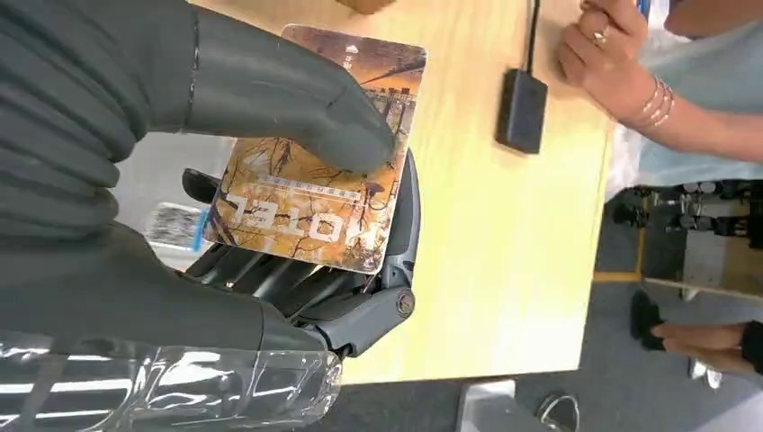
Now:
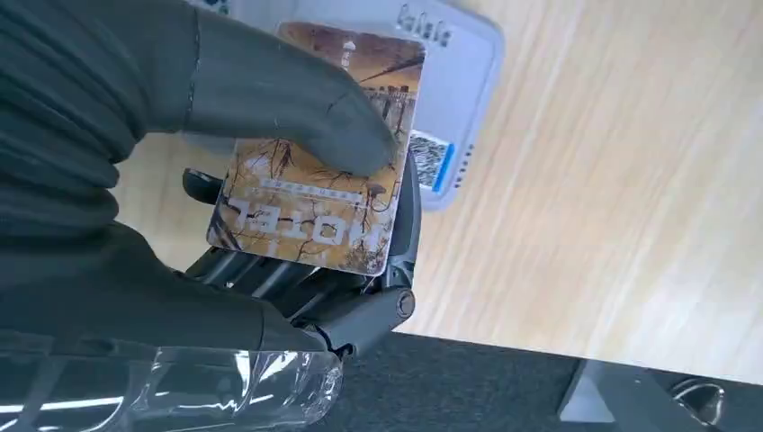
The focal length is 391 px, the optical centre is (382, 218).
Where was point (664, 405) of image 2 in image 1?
[534, 427]
